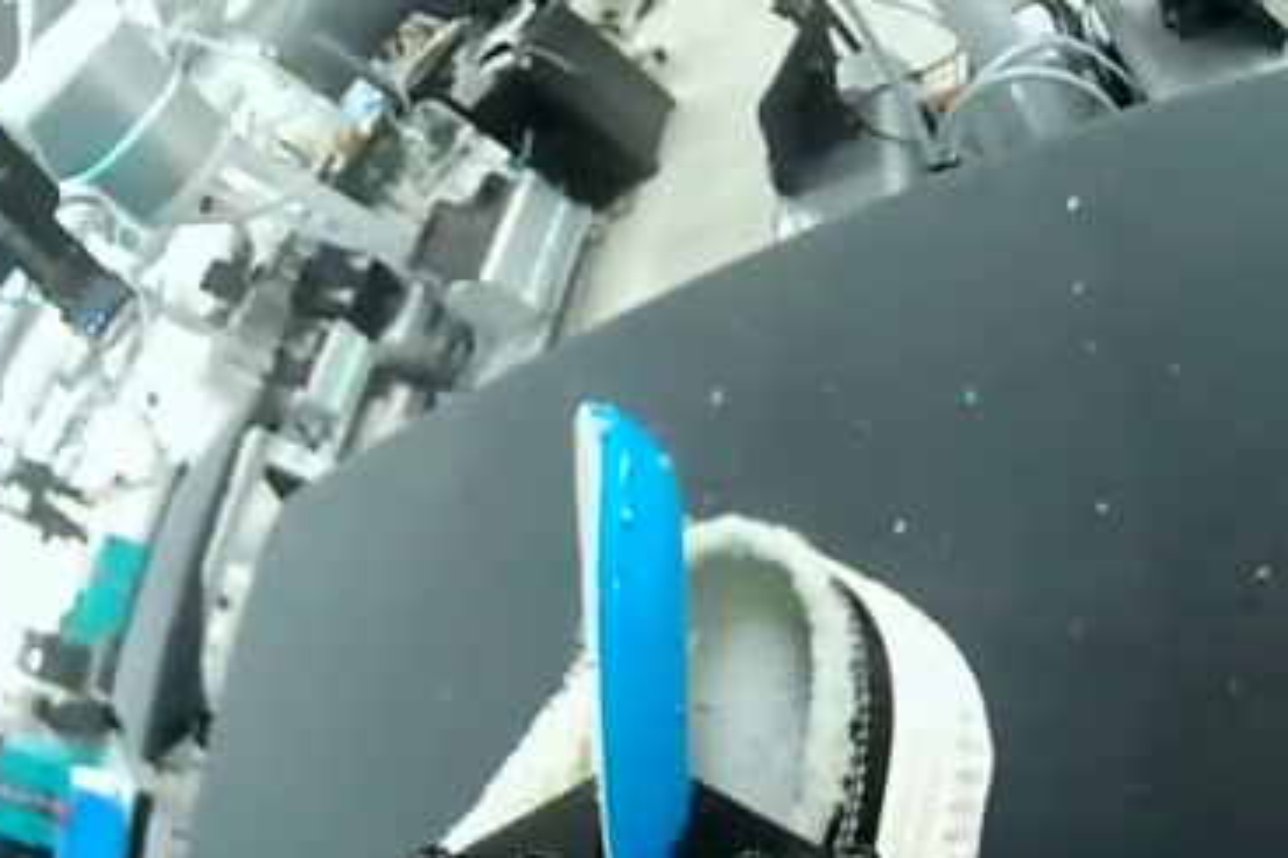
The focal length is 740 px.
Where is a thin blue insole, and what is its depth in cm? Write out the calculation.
Position in the image: (624, 684)
Edges: (596, 737), (687, 731)
Size in the image = sqrt((687 - 596)^2 + (737 - 731)^2) = 91 px
Physical size ≈ 1.1 cm
Depth = focal length * physical size / size in the image = 740 * 1.1 / 91 = 8.9 cm
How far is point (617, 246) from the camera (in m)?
1.96
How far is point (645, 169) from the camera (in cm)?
199.6
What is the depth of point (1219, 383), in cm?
11.9
